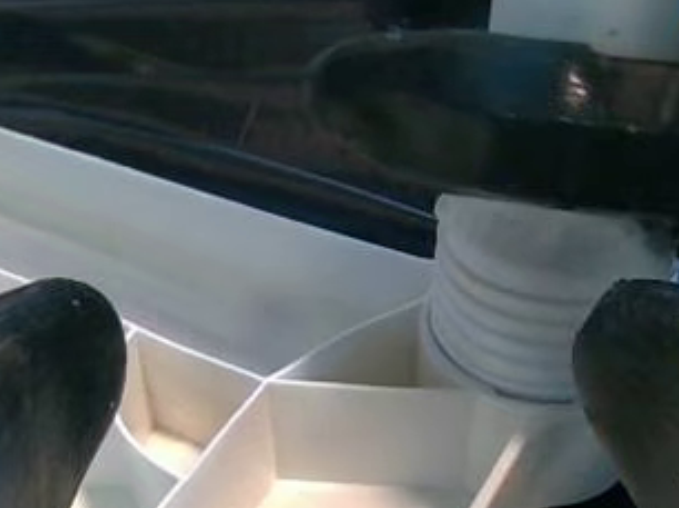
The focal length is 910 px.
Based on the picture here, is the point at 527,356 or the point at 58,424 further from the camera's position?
the point at 527,356

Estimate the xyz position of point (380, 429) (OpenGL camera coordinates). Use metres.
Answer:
(0.008, -0.036, -0.186)

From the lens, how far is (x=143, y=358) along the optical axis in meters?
0.195

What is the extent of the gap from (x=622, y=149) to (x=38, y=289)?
0.084 m

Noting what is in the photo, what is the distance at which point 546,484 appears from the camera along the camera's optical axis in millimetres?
192

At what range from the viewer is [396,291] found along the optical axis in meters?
0.216

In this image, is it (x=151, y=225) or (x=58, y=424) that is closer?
(x=58, y=424)

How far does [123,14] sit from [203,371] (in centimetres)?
26.5

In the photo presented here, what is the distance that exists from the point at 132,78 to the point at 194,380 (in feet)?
0.656

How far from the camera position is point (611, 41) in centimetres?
14.0

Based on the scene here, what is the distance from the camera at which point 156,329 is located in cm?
23.3

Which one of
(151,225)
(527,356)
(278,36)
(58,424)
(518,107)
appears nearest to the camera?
(58,424)

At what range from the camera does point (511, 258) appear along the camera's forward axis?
16.3cm

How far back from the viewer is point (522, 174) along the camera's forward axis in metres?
0.134

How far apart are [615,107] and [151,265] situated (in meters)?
0.152

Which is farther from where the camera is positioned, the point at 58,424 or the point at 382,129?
the point at 382,129

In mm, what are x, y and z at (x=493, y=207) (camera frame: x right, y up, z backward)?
(27, 8, -159)

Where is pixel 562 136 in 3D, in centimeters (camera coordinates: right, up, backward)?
(3.2, 1.7, -13.0)

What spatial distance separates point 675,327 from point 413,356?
119 mm

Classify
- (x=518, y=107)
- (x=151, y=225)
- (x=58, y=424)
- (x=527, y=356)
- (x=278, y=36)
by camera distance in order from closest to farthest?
(x=58, y=424) < (x=518, y=107) < (x=527, y=356) < (x=151, y=225) < (x=278, y=36)

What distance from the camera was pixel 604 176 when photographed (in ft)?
0.437

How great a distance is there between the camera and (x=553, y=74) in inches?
5.21
